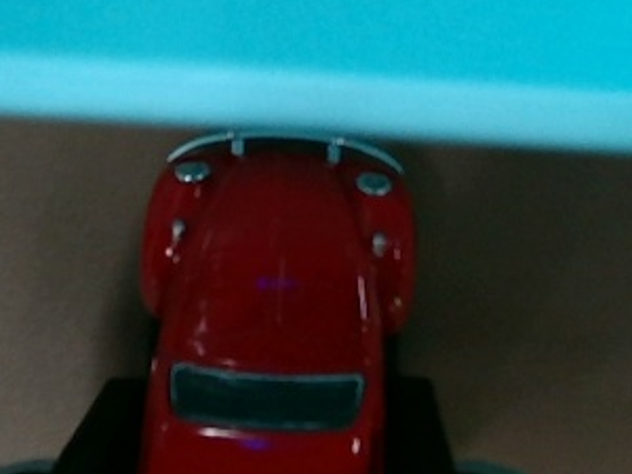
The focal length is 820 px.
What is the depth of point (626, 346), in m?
0.164
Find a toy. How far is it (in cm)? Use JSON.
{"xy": [270, 378], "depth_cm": 12.2}
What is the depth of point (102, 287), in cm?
16.3
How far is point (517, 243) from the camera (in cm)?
16.4
